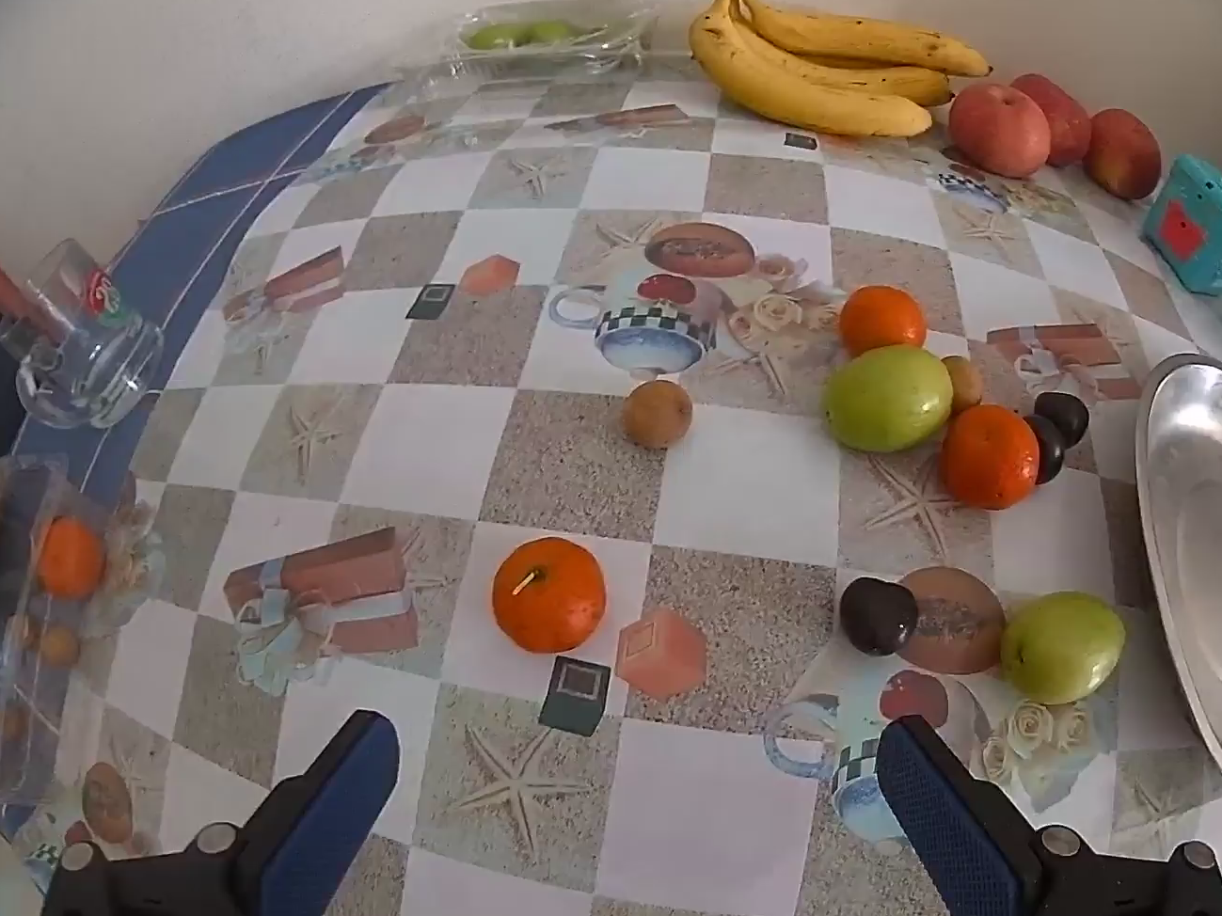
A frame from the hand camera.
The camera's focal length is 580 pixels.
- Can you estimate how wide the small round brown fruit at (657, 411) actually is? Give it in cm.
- Around 2.5 cm across.
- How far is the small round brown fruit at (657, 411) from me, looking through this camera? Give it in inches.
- 7.9 in or so.
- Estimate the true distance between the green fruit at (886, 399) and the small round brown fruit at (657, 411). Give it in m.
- Somewhere around 0.081 m.
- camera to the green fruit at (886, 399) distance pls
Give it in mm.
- 181 mm from the camera.
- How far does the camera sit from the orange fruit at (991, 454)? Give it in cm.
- The orange fruit at (991, 454) sits about 17.3 cm away.
